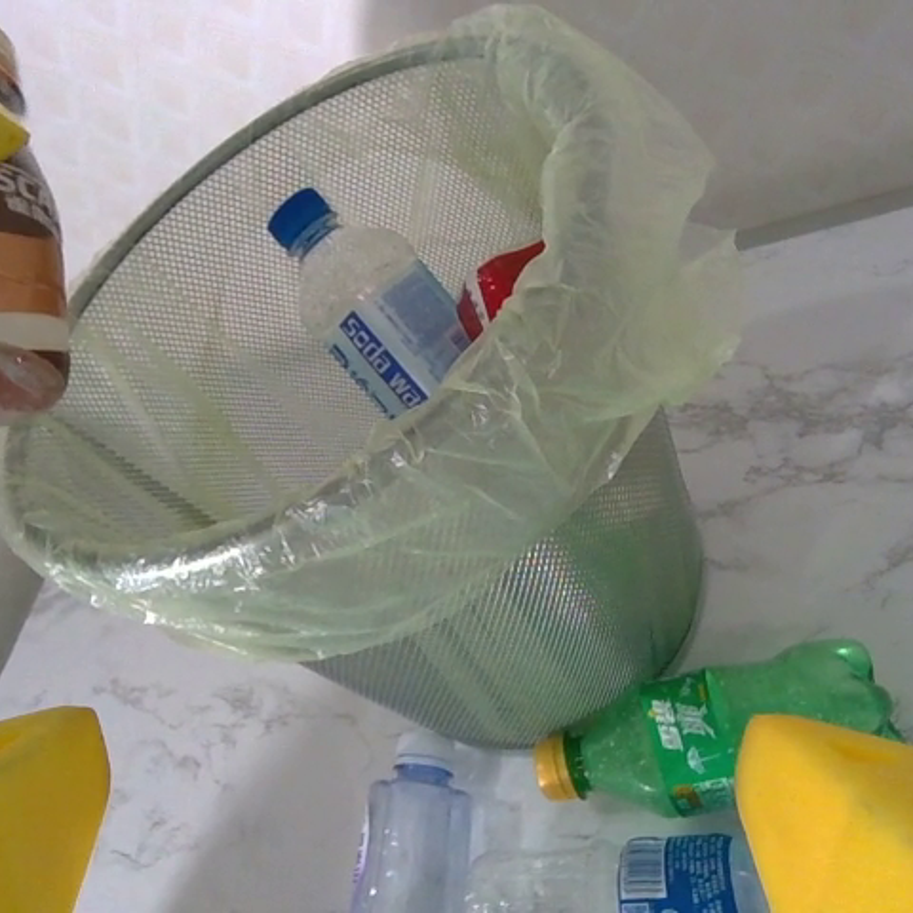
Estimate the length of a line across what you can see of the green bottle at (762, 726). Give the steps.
Real span ≈ 16.0 cm
Endpoints: (539, 784), (887, 694)
Span in pixels = √((887 − 539)² + (784 − 694)²) = 359 px
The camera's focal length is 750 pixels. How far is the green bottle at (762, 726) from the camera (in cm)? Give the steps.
Distance = focal length × real span / span in pixels = 750 × 16.0 / 359 = 33.4 cm
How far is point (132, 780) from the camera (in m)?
0.548
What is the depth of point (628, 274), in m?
0.201
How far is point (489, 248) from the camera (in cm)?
39.2
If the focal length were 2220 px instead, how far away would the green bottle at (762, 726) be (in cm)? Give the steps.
Distance = focal length × real span / span in pixels = 2220 × 16.0 / 359 = 98.9 cm
